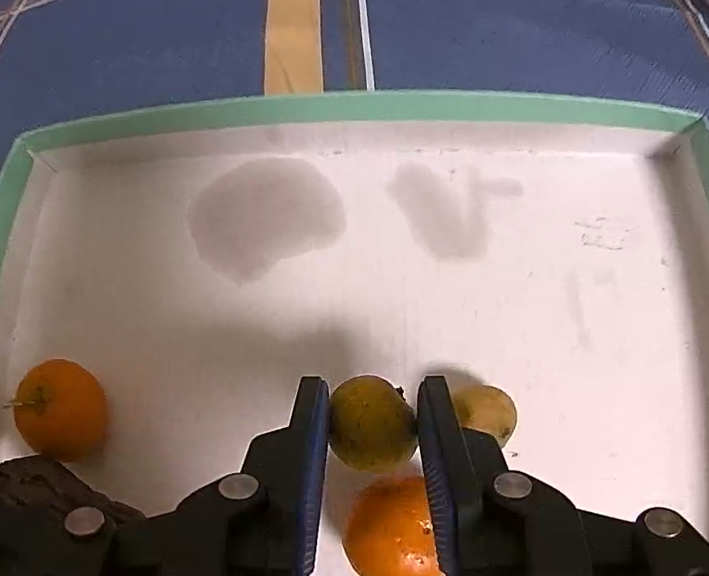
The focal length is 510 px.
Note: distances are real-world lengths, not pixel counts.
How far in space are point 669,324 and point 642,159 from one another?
0.071m

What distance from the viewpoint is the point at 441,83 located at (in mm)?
196

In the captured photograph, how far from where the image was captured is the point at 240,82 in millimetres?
204

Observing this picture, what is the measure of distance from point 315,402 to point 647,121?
161 millimetres

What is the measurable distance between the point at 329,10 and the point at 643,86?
0.154 meters

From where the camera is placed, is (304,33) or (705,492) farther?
(304,33)

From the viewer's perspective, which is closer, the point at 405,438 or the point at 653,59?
the point at 405,438

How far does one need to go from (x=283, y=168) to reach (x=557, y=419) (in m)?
0.137

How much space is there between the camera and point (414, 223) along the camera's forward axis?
0.180 meters

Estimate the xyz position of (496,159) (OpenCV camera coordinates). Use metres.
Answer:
(0.055, -0.050, 0.186)

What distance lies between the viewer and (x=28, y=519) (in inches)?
2.51

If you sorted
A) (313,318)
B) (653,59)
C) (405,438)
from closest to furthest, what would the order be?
1. (405,438)
2. (313,318)
3. (653,59)

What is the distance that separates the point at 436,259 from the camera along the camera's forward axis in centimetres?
17.5

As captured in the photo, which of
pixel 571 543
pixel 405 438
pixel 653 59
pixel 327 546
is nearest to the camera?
pixel 571 543

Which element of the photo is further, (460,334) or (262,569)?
(460,334)

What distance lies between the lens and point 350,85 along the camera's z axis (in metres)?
0.198

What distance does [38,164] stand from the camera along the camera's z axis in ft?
0.620

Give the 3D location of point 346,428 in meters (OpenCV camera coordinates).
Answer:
(-0.002, 0.036, 0.124)

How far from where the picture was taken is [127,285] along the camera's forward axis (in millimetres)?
180

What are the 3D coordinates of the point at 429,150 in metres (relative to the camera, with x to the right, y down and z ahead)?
(0.029, -0.053, 0.188)

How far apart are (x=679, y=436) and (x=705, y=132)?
116 mm

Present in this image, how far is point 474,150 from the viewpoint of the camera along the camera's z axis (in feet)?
0.611
